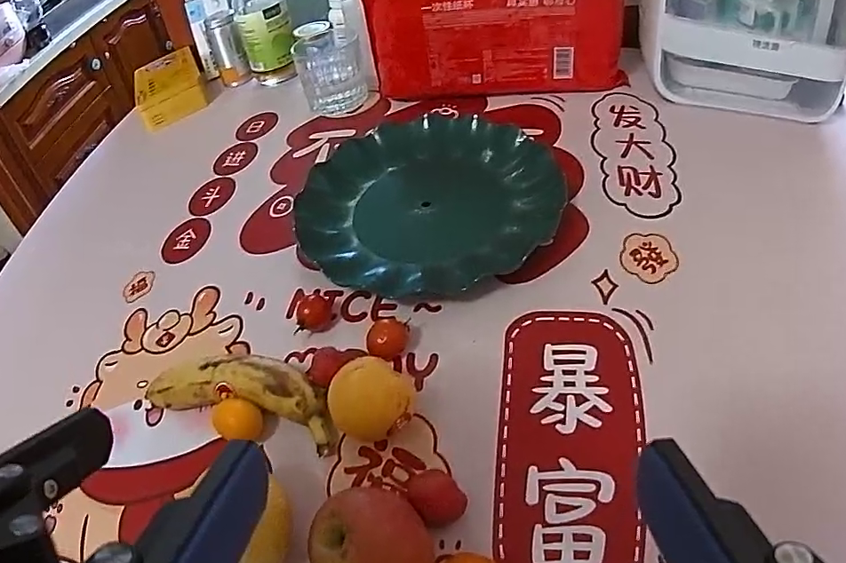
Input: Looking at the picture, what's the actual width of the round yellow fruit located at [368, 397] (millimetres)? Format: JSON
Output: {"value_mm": 50}
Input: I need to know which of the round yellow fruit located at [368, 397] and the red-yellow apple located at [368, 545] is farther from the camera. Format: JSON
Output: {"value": "round yellow fruit"}
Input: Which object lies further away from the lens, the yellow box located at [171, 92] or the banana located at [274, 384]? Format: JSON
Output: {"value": "yellow box"}
